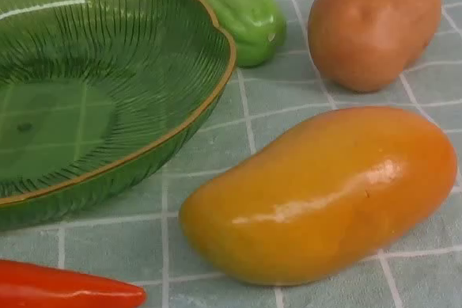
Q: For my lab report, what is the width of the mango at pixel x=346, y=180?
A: 2.5 in
